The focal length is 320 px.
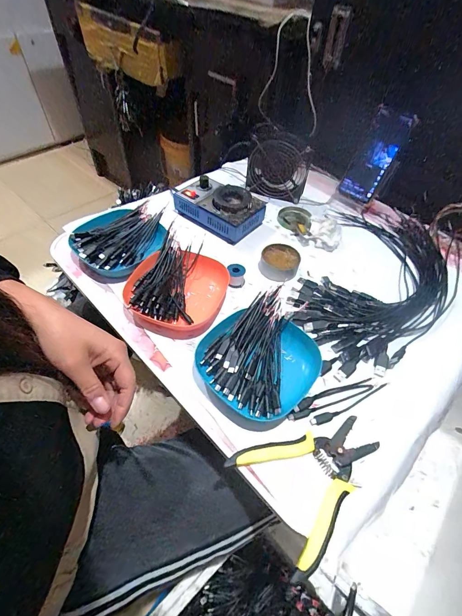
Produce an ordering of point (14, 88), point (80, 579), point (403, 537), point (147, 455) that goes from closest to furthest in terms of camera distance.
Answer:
point (80, 579)
point (147, 455)
point (403, 537)
point (14, 88)

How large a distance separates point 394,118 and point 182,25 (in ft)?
1.65

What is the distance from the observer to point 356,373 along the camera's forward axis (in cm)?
41.3

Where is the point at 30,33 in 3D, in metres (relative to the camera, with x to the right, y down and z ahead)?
(-0.786, -1.077, 1.249)

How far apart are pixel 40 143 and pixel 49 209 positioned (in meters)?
0.30

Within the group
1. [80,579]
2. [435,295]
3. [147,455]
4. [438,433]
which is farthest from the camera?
[438,433]

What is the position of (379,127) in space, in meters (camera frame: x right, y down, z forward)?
(0.269, -0.327, 0.575)

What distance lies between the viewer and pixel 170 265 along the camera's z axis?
19.26 inches

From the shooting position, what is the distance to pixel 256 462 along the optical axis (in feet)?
1.11

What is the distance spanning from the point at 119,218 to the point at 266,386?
1.246ft

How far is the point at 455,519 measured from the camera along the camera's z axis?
2.341ft

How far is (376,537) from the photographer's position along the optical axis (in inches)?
27.01

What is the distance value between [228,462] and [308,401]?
0.391 feet

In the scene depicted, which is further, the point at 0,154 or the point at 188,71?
the point at 0,154

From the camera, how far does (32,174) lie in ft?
5.16

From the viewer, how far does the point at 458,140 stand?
0.49m

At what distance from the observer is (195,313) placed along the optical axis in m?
0.46

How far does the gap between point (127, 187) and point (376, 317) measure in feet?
4.62

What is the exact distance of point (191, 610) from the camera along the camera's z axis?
458 mm

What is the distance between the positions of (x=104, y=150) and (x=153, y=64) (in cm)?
76.3

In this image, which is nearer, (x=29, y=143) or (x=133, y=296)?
(x=133, y=296)

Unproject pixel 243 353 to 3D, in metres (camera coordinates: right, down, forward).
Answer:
(0.015, 0.056, 0.394)

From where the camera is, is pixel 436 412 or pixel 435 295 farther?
pixel 435 295
